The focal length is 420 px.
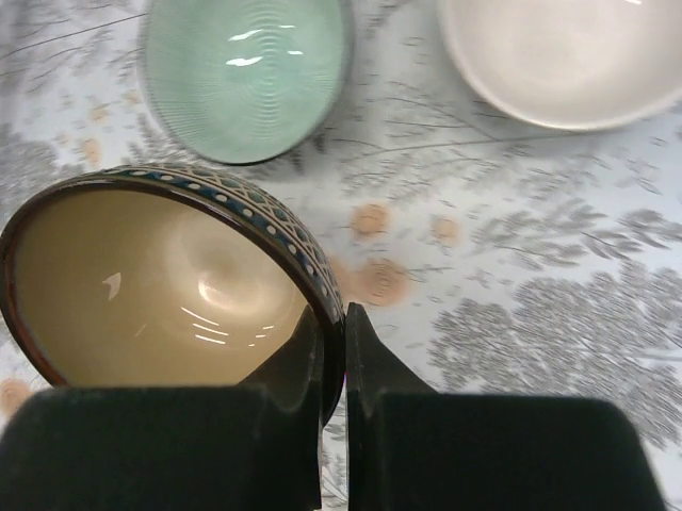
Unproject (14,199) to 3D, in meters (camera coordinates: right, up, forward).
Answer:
(-0.255, 0.047, 0.323)

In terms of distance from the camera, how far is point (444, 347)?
0.828 feet

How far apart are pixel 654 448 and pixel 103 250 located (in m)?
0.292

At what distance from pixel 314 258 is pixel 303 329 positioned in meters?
0.020

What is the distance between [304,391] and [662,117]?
0.777 ft

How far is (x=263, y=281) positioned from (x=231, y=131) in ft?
0.387

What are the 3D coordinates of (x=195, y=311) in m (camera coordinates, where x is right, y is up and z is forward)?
(-0.059, -0.021, 0.168)

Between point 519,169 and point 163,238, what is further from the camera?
point 519,169

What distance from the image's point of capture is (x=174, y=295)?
16.5 centimetres

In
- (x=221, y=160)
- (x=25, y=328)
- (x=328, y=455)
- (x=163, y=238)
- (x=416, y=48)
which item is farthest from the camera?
(x=328, y=455)

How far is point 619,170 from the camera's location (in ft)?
0.713

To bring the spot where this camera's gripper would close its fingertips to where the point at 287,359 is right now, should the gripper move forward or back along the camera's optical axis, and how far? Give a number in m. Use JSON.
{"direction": "back", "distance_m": 0.057}

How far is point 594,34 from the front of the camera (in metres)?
0.205

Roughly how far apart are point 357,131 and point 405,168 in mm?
36

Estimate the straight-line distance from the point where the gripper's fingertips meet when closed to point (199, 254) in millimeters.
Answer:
59

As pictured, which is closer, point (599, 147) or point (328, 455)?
point (599, 147)

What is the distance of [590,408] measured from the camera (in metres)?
0.033

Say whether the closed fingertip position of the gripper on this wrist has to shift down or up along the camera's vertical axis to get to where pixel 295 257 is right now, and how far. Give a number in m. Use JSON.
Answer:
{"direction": "up", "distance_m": 0.020}

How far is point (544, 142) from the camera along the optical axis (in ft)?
0.737

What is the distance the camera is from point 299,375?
3.27 inches

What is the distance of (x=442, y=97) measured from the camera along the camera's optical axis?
23.5 cm

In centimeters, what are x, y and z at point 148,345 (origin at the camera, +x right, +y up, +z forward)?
(-7.4, -3.3, 16.1)

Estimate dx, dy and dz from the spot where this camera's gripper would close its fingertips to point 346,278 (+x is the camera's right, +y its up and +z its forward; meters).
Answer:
(0.005, 0.008, 0.113)

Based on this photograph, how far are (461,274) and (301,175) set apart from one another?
11.5 cm

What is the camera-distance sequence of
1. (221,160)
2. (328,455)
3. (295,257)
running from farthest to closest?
(328,455) > (221,160) > (295,257)

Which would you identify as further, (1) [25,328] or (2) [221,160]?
(2) [221,160]

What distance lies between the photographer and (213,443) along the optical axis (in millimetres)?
31
